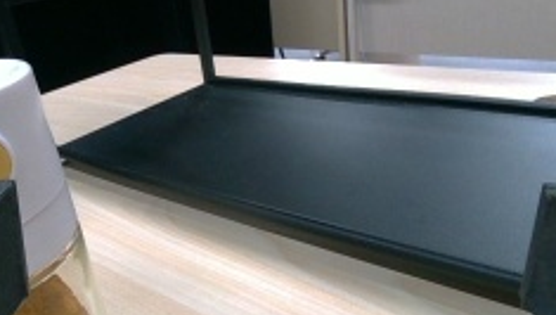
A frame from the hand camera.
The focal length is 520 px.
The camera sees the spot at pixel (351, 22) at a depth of 1.85 metres.
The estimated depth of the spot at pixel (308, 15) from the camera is 1.92 metres.
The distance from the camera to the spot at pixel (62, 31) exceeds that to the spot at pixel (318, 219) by 1.21 metres.
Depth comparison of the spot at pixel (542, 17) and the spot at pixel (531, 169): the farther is the spot at pixel (542, 17).
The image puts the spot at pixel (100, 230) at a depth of 0.32 metres.
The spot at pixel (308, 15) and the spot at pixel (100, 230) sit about 1.72 metres from each other.
